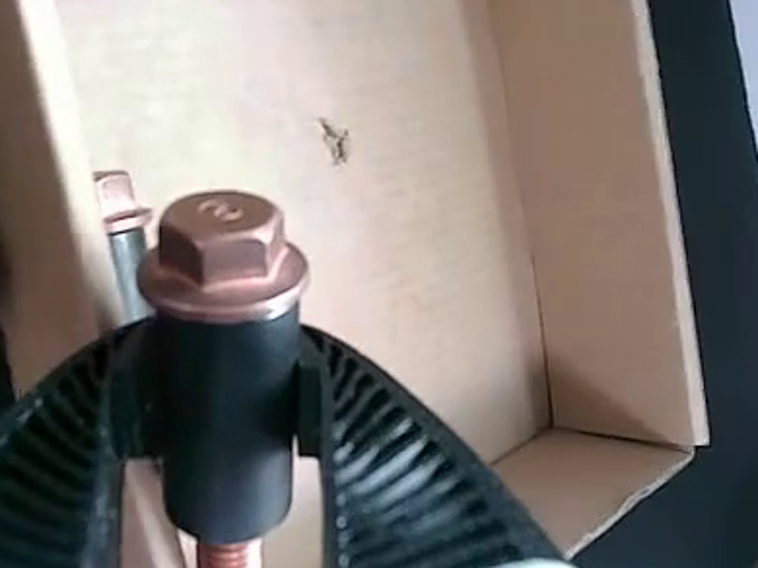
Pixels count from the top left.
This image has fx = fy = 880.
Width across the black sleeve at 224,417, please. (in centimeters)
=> 2.1 cm
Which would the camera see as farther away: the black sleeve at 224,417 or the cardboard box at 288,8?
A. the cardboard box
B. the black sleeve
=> A
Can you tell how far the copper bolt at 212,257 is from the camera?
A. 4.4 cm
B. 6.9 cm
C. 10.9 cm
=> C
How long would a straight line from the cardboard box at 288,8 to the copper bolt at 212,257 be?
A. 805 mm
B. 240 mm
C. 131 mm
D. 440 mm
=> C
